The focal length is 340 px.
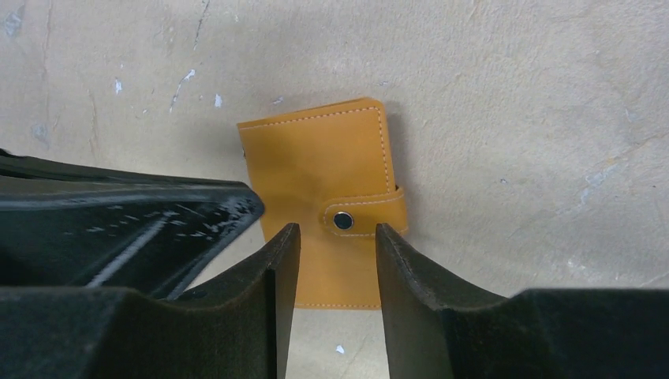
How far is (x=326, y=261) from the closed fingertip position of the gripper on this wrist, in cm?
3.3

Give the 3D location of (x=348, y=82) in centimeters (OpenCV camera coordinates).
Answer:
(0.3, -5.4, 16.4)

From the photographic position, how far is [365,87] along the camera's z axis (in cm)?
16.3

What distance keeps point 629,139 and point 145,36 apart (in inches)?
9.53

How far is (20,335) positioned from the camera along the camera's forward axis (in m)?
0.03

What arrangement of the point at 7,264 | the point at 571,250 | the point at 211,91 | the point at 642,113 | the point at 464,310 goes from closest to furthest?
the point at 464,310 → the point at 7,264 → the point at 642,113 → the point at 571,250 → the point at 211,91

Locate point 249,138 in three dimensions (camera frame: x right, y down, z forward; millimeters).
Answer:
(-45, -28, 169)

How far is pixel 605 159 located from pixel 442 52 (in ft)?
0.27

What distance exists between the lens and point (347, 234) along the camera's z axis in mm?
167

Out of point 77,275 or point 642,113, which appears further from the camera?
point 642,113

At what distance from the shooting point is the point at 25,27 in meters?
0.21

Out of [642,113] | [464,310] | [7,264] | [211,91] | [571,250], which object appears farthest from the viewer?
[211,91]

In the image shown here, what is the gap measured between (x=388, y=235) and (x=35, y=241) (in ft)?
0.36

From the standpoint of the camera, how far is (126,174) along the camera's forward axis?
0.12 m

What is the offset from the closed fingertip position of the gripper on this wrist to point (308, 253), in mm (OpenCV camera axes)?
(-15, 15, 28)

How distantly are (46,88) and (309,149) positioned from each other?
197 mm

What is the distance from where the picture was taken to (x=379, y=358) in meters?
0.21

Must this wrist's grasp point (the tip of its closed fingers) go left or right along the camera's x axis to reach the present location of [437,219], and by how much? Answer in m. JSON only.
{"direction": "right", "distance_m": 0.050}

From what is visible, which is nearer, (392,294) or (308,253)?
(392,294)

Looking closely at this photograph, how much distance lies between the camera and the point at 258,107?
0.18 m

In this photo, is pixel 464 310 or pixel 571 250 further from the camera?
pixel 571 250

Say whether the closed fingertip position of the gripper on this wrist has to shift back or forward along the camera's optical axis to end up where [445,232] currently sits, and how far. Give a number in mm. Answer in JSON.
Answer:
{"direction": "forward", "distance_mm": 22}

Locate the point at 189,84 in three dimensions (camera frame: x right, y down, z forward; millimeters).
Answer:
(-85, -62, 190)

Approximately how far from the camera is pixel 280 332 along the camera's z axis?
9.7cm

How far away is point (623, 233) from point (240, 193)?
16.3 cm

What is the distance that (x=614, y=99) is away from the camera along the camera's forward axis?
13.5 cm

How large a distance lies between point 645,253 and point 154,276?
7.88 inches
